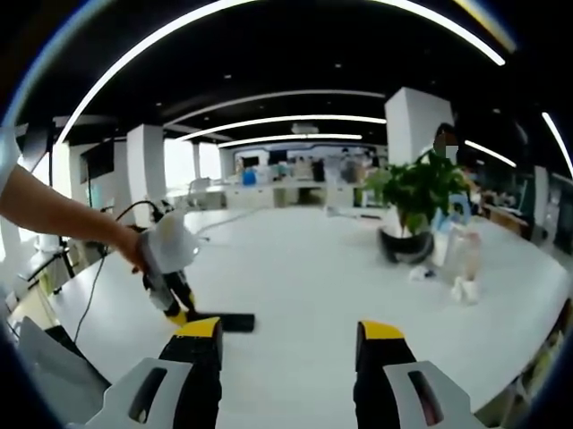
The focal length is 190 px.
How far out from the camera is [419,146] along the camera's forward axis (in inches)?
86.65

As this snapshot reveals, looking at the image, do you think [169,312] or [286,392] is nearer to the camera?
[286,392]

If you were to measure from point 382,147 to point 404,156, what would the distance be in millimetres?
2699

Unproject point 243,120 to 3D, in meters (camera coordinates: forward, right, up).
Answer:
(4.431, -1.230, 3.059)

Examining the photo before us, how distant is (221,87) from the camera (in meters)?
2.506

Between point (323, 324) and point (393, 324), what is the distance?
4.92 inches

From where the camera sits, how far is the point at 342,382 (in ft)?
0.595

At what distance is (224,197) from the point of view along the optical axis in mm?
3098

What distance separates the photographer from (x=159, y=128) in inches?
131.17

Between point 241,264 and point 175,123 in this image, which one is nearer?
point 241,264

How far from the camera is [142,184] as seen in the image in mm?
3255

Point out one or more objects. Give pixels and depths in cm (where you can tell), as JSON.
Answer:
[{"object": "cable", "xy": [92, 297]}, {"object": "potted green plant", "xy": [416, 201], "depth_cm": 43.0}]

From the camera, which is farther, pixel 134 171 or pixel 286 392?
pixel 134 171

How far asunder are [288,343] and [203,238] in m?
0.595

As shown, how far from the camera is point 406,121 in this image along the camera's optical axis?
2171 mm

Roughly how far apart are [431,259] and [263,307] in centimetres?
44.3

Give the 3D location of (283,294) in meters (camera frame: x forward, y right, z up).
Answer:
(0.382, -0.010, -0.132)

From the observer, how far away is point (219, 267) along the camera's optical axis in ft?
1.632
